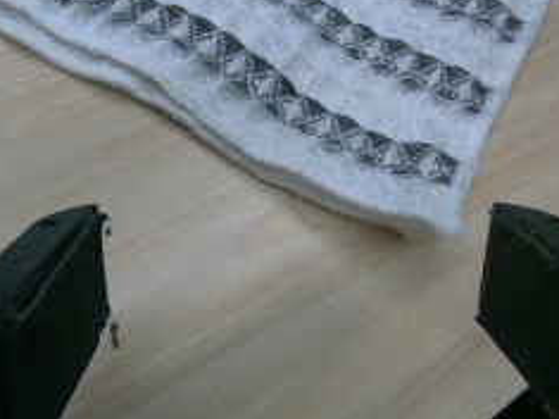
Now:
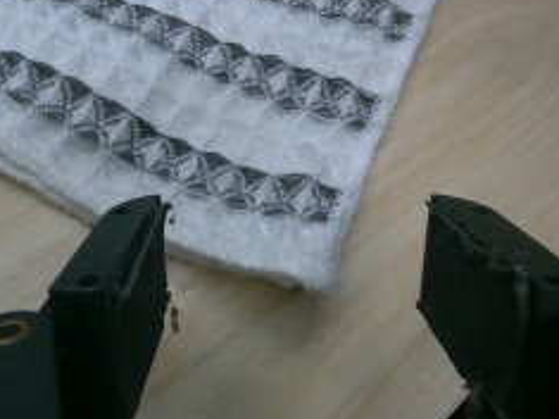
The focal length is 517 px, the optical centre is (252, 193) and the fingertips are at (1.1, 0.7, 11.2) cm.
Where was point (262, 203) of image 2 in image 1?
[390, 163]
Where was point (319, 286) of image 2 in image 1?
[449, 234]
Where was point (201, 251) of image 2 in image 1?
[340, 194]
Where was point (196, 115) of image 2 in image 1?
[330, 82]
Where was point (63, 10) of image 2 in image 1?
out of view
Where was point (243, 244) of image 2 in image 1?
[377, 193]
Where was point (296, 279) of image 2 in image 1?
[429, 225]
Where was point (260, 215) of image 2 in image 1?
[388, 173]
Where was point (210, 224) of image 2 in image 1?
[346, 174]
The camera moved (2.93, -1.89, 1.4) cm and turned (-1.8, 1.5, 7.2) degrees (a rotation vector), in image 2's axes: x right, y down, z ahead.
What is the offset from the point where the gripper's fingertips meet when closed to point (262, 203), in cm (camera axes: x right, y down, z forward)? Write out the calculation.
Same point in image 1: (390, 163)
Lens distortion: small
With the camera's turn undone = (390, 163) rotated by (1.8, -1.5, -7.2) degrees = (370, 131)
Shift in x = 370 - 262 = 108 px
Pixels from centre = 370 - 252 = 118 px
Depth = (focal length * move right - pixels from centre * move ahead) / shift = (517 * 2.93 - 118 * 1.4) / 108 = (1514.81 - 165.2) / 108 = 1349.61 / 108 = 12.5 cm
Right of the camera = (x - centre x) * depth / focal length = (262 - 252) * 12.5 / 517 = 0.2 cm
Down from the camera = (y - centre y) * depth / focal length = (203 - 193) * 12.5 / 517 = 0.2 cm
Offset = (right, down, depth) - fingertips = (0.2, 0.2, 12.5) - (1.1, 0.7, 11.2) = (-0.9, -0.5, 1.3) cm
Between the fingers? maybe
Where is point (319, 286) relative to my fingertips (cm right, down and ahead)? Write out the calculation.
Same point in image 1: (449, 234)
Lens distortion: small
With the camera's turn undone = (449, 234) rotated by (1.8, -1.5, -7.2) degrees = (436, 194)
Shift in x = 436 - 319 = 117 px
Pixels from centre = 436 - 252 = 184 px
Depth = (focal length * move right - pixels from centre * move ahead) / shift = (517 * 2.93 - 184 * 1.4) / 117 = (1514.81 - 257.6) / 117 = 1257.21 / 117 = 10.7 cm
Right of the camera = (x - centre x) * depth / focal length = (319 - 252) * 10.7 / 517 = 1.4 cm
Down from the camera = (y - centre y) * depth / focal length = (286 - 193) * 10.7 / 517 = 1.9 cm
Offset = (right, down, depth) - fingertips = (1.4, 1.9, 10.7) - (1.1, 0.7, 11.2) = (0.3, 1.2, -0.5) cm
Between the fingers? maybe
